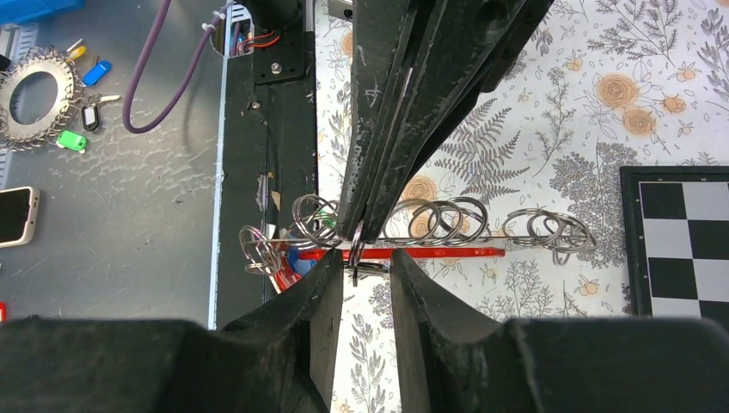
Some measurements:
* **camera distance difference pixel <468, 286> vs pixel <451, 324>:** 302 millimetres
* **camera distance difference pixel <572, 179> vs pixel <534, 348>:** 349 millimetres
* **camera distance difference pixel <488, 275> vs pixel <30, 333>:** 341 millimetres
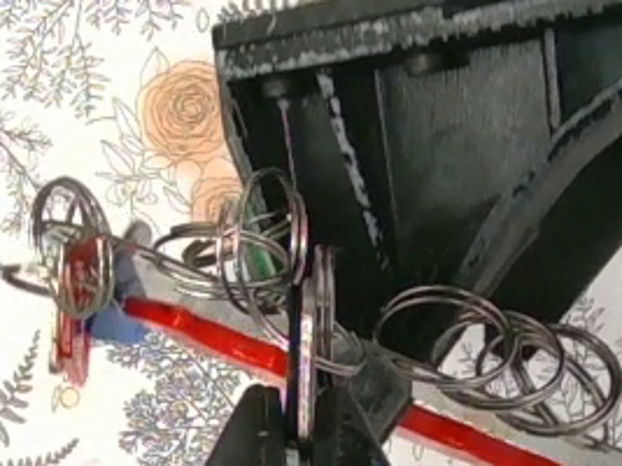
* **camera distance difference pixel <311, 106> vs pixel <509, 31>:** 28 millimetres
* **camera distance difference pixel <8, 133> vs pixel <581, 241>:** 145 millimetres
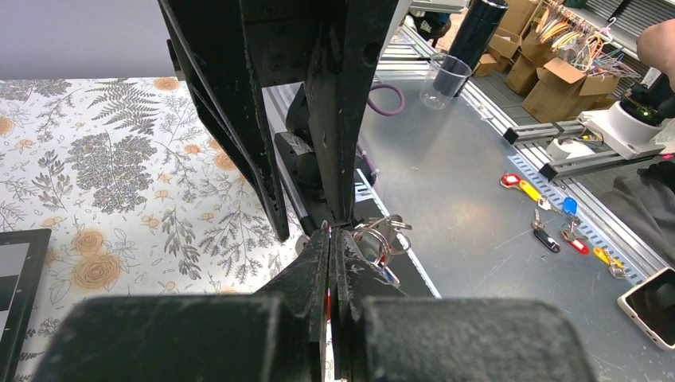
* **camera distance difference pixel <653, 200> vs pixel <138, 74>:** 172 millimetres
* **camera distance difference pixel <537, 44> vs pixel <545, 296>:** 2342 millimetres
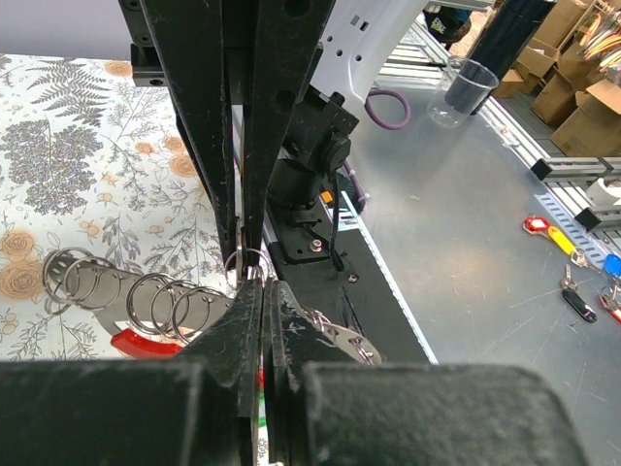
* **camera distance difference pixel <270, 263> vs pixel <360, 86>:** 60 millimetres
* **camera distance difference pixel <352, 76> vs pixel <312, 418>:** 350 millimetres
